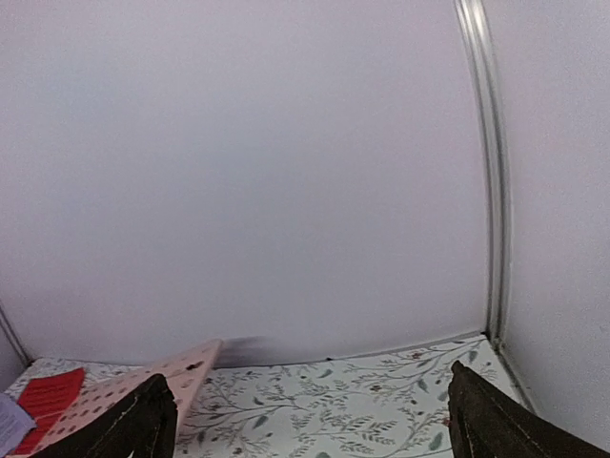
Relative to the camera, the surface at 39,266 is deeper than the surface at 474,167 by 5.1 in.
